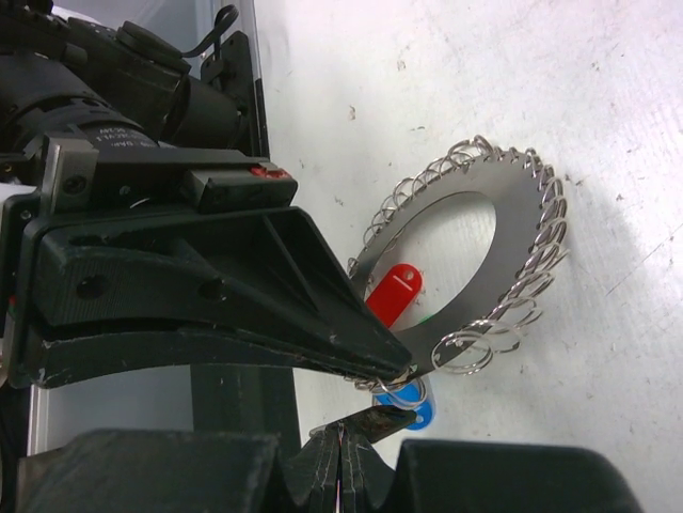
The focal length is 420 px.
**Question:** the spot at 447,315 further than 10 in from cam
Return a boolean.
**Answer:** False

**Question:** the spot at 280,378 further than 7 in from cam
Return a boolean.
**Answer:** True

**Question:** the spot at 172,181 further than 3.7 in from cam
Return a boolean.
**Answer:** True

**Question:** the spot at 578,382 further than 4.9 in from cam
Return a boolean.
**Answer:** True

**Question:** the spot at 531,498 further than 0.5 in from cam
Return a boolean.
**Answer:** True

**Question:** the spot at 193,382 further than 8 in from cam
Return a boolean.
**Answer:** True

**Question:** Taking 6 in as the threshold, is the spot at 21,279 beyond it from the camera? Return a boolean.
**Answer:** False

